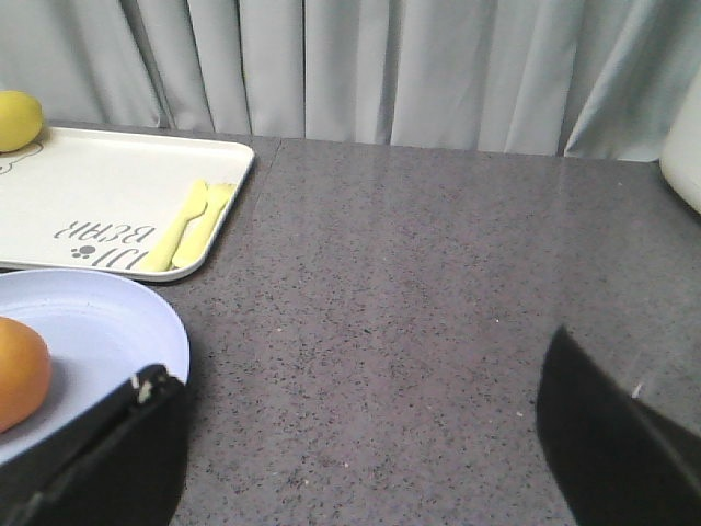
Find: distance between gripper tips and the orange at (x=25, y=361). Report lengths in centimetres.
Roughly 28 centimetres.
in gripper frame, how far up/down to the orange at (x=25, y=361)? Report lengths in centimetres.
10 centimetres down.
